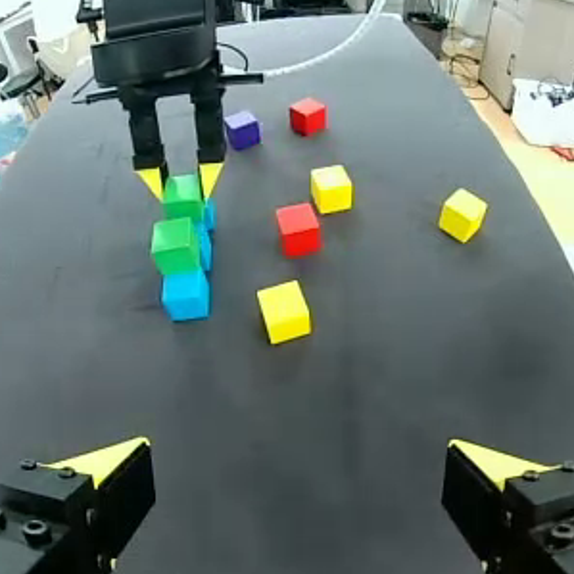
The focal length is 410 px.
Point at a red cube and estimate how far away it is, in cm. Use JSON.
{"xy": [298, 221], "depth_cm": 32.8}
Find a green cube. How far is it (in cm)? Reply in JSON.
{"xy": [173, 240], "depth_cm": 28.8}
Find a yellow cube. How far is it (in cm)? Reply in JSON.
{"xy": [285, 310], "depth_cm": 28.5}
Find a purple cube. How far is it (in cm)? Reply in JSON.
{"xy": [242, 125], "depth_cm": 41.2}
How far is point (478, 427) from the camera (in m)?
0.255
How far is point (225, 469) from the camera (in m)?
0.254
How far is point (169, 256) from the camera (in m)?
0.288
